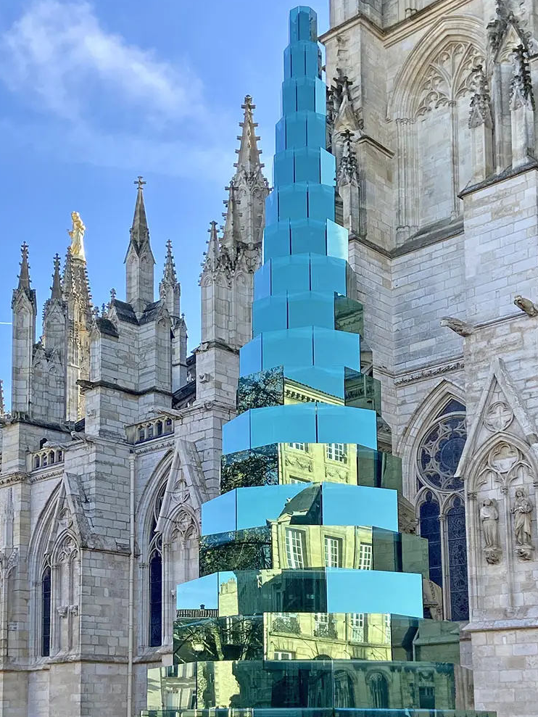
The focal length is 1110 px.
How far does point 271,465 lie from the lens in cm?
1213

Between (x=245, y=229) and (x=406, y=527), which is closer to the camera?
(x=406, y=527)

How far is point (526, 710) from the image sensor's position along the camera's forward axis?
53.2 ft

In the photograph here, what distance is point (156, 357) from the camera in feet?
85.5

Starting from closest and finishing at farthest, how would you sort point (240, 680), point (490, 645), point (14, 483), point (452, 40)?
1. point (240, 680)
2. point (490, 645)
3. point (452, 40)
4. point (14, 483)

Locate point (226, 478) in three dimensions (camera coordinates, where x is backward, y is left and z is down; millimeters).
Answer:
(-12578, 481, 1356)

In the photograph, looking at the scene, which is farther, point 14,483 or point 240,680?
point 14,483

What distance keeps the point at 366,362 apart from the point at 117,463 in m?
12.9

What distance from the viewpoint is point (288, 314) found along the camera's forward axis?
13097mm

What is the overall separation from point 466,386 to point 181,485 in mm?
7428

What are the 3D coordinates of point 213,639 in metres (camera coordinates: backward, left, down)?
(-11.76, 0.59, 2.97)

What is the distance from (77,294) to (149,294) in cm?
1231

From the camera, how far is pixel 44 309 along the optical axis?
29261 mm

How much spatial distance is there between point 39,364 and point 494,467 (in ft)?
46.0

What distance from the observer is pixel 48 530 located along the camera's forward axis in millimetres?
26473

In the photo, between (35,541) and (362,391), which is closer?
(362,391)

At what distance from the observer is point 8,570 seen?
26.5 metres

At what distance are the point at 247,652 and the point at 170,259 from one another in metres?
18.4

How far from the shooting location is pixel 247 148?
2652 cm

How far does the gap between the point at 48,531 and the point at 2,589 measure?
68.2 inches

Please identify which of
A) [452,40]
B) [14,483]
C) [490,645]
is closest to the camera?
[490,645]

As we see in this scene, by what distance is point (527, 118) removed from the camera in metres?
19.1

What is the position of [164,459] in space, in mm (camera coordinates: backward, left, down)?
(-24605, 2323, 2235)
